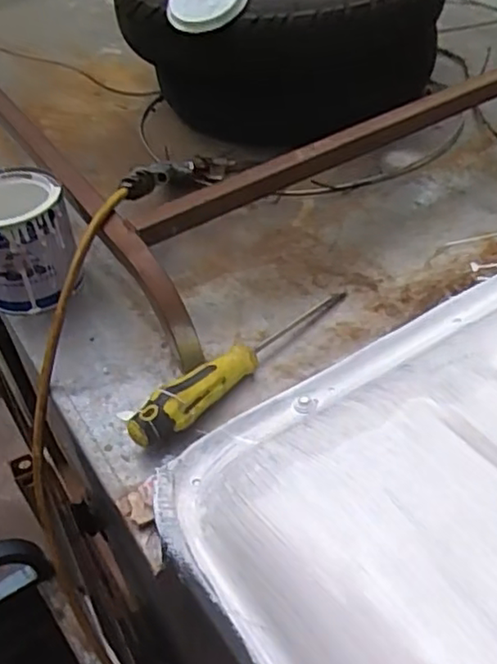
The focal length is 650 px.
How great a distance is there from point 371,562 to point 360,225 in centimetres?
37.2

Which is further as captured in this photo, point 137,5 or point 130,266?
point 137,5

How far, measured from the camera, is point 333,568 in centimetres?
33.9

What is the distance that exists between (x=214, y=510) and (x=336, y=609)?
0.10m

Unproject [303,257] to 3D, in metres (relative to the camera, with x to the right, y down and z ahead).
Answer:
(0.050, -0.068, 0.604)

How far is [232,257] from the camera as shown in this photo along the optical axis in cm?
61.1

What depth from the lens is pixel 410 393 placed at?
405 millimetres

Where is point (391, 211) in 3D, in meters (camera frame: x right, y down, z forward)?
(0.139, -0.116, 0.642)

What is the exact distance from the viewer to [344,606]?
1.079 ft

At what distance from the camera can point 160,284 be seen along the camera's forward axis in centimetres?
47.7

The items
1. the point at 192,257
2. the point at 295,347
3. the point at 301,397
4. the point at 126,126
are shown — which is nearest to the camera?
the point at 301,397

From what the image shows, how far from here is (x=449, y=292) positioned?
555 millimetres

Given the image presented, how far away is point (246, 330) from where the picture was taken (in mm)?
538

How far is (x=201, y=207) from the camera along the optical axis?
1.761 feet

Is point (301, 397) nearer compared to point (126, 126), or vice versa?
point (301, 397)

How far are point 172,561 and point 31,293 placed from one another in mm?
276

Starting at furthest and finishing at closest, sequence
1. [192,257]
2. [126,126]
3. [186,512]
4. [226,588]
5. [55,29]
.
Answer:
1. [55,29]
2. [126,126]
3. [192,257]
4. [186,512]
5. [226,588]

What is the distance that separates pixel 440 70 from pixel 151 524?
2.458 ft

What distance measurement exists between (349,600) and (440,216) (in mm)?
413

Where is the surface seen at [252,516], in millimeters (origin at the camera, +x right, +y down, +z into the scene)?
(2, 108, 375)

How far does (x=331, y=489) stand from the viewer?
368mm

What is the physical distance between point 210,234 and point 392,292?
0.19 meters
